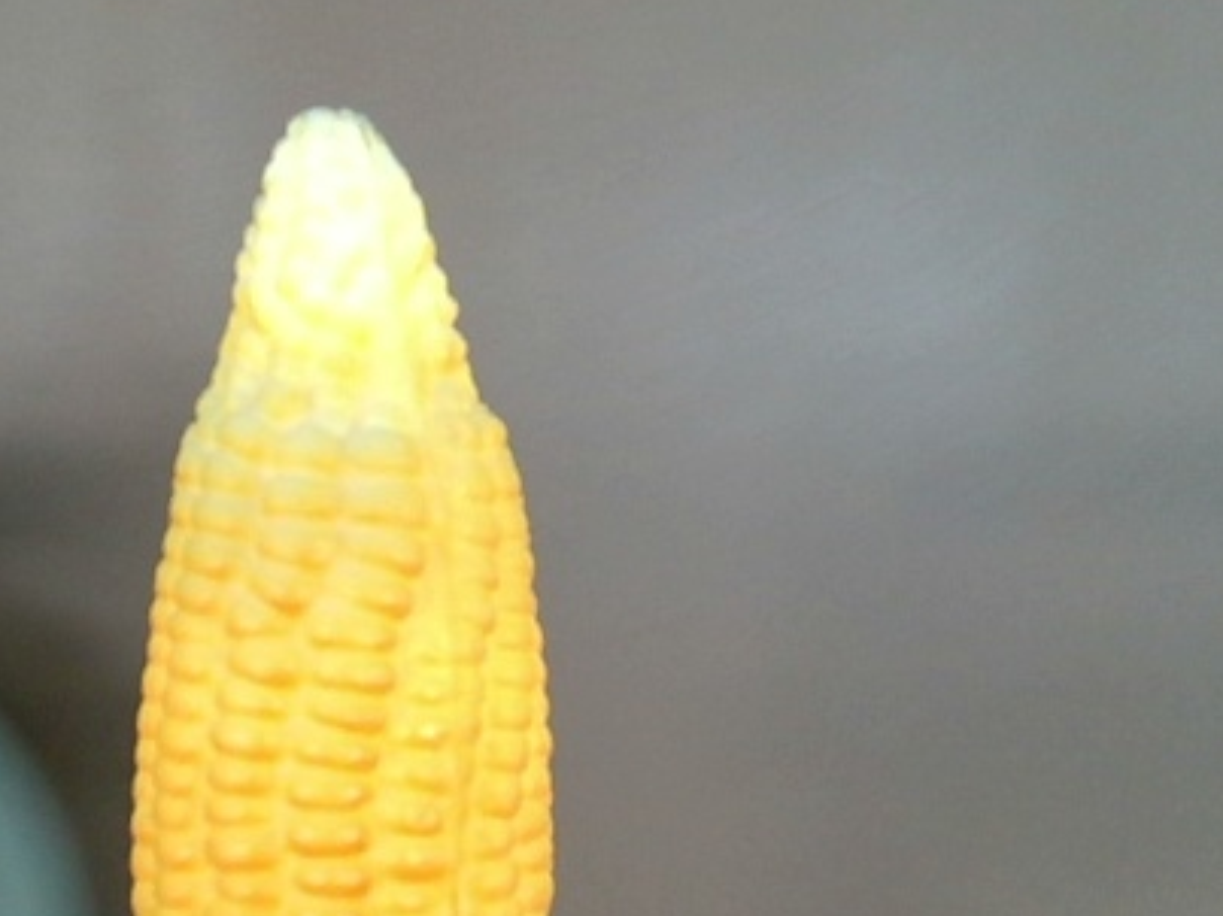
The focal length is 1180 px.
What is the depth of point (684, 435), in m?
0.368
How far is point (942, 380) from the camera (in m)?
0.366
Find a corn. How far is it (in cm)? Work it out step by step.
Position in the image: (344, 878)
Opposite edges: (144, 693), (544, 693)
Size in the image = 544 - 144 = 400 px
Physical size ≈ 4.2 cm
Distance = focal length · physical size / size in the image = 1180 · 4.2 / 400 = 12.4 cm
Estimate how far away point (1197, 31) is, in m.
0.352
